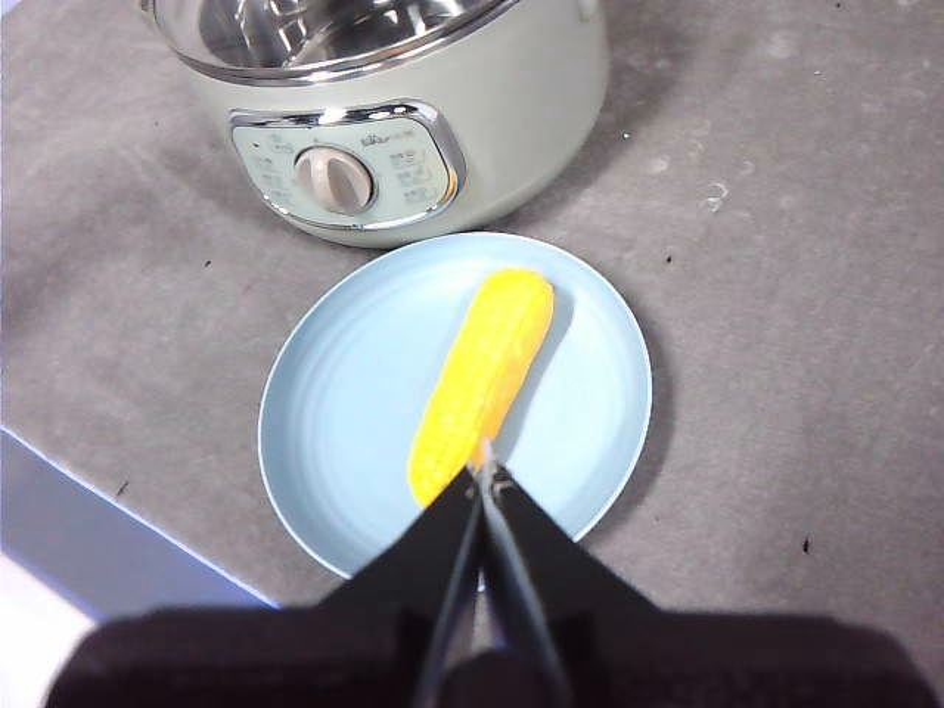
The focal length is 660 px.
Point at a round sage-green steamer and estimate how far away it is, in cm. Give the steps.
Location: (487, 120)
Edge pixels: (214, 123), (593, 123)
Span in the image = 593 - 214 = 379 px
Actual span ≈ 21.0 cm
Depth = focal length * actual span / span in the image = 660 * 21.0 / 379 = 36.6 cm
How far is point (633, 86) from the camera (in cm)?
45.1
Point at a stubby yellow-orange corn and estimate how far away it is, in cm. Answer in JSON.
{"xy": [483, 384], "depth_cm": 31.3}
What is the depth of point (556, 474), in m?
0.32
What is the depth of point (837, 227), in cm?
35.9
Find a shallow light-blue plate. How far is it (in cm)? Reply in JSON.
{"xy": [590, 444], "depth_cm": 32.0}
